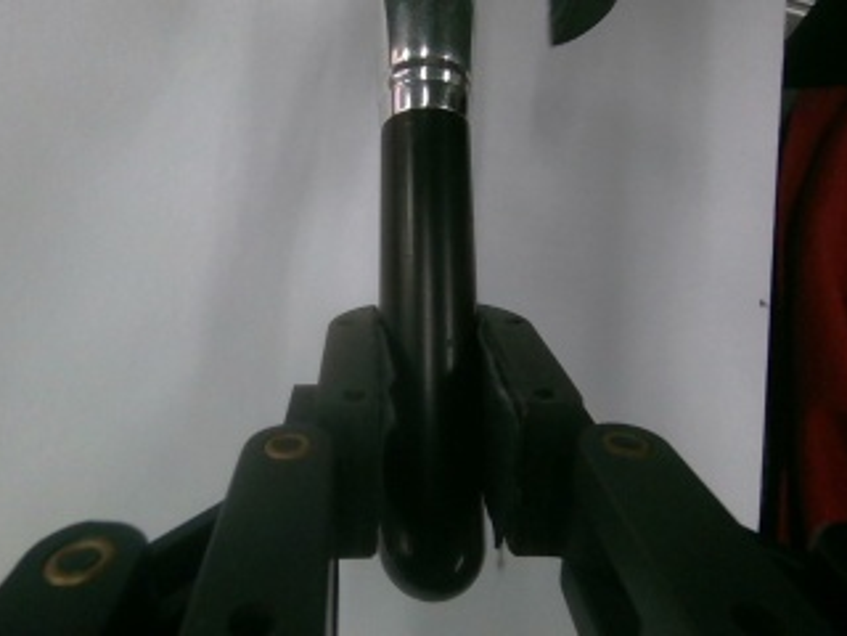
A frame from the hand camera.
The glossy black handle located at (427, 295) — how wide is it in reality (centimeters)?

1.4 cm

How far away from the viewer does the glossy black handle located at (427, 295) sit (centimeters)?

9.1 cm

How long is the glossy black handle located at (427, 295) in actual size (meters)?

0.075 m

